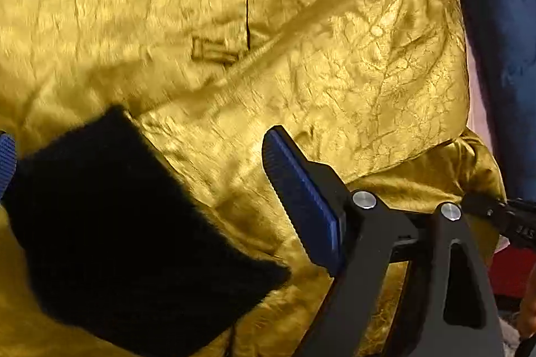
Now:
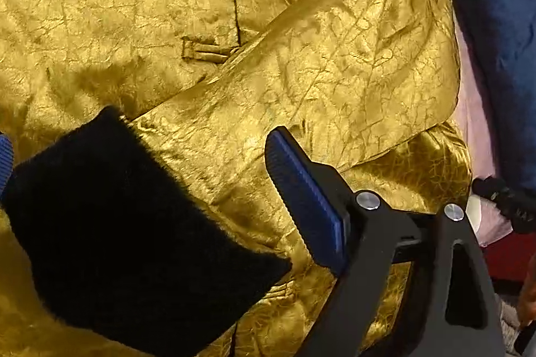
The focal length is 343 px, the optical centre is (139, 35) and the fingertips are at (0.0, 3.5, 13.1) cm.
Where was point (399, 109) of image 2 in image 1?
[412, 120]
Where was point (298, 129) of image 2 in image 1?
[306, 136]
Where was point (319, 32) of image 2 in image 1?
[332, 36]
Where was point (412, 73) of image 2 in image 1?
[427, 85]
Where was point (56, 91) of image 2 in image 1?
[62, 85]
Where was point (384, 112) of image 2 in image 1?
[396, 124]
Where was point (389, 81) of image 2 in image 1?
[403, 91]
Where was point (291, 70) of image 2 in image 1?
[301, 75]
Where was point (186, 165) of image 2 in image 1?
[189, 167]
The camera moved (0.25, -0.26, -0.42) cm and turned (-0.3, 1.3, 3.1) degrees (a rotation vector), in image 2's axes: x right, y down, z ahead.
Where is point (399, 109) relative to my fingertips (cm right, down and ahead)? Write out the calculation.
Same point in image 1: (412, 120)
Lens distortion: too large to triangulate
Estimated depth ~ 19.6 cm
Right of the camera ~ 19.2 cm
Down from the camera ~ 5.5 cm
From the fingertips = (right, down, depth) - fingertips = (19.2, 5.5, 19.6) - (0.0, 3.5, 13.1) = (19.2, 2.0, 6.5) cm
Between the fingers? no
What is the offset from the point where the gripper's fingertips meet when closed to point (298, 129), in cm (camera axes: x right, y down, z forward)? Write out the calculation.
Same point in image 1: (306, 136)
Lens distortion: too large to triangulate
Estimated depth ~ 17.2 cm
Right of the camera ~ 8.8 cm
Down from the camera ~ 5.3 cm
From the fingertips = (right, down, depth) - fingertips = (8.8, 5.3, 17.2) - (0.0, 3.5, 13.1) = (8.8, 1.8, 4.1) cm
Between the fingers? no
